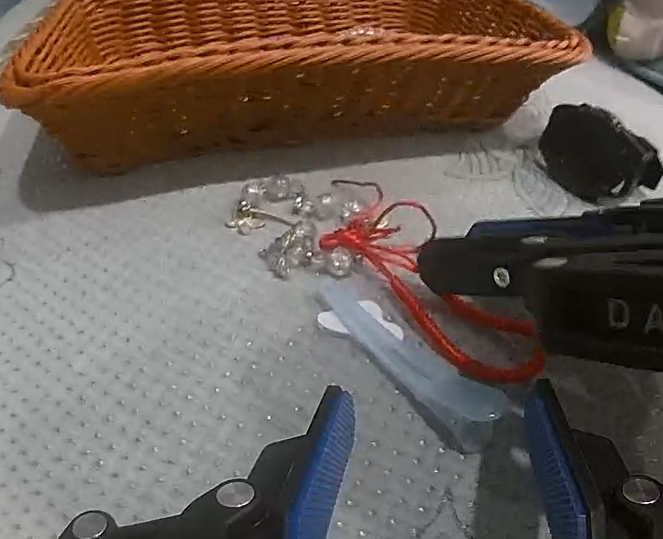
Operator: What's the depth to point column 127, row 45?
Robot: Estimated at 12.2 in.
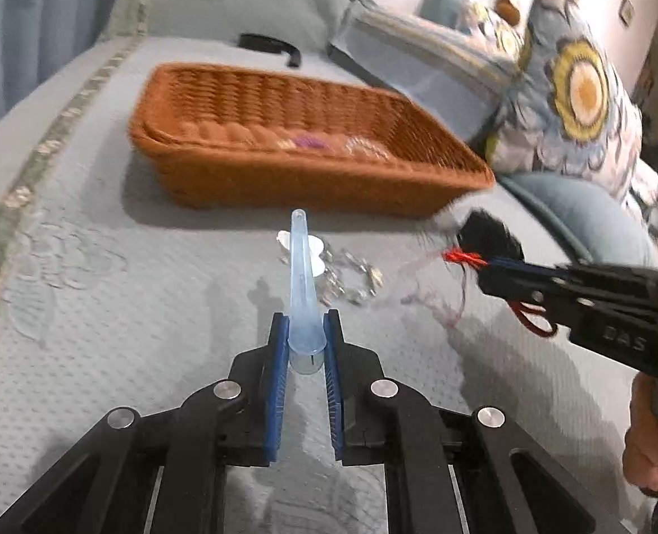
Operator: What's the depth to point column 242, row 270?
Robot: Estimated at 8.0 in.
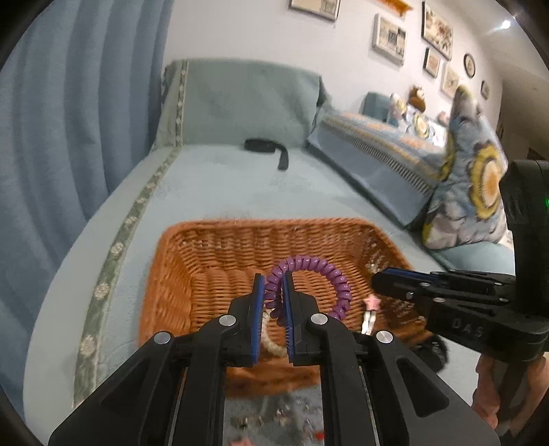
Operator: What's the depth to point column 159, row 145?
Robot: Estimated at 32.5 in.
